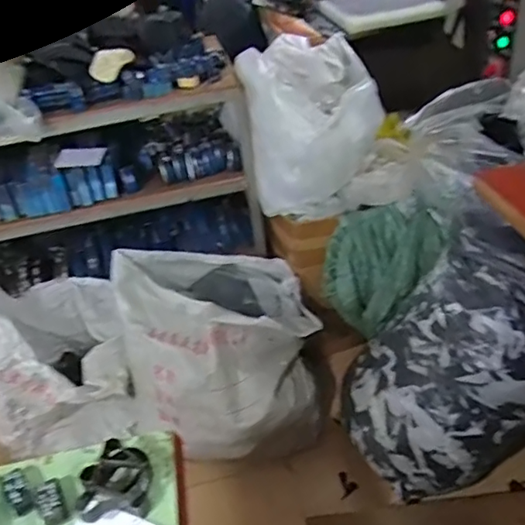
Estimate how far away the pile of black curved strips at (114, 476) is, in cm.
85.7
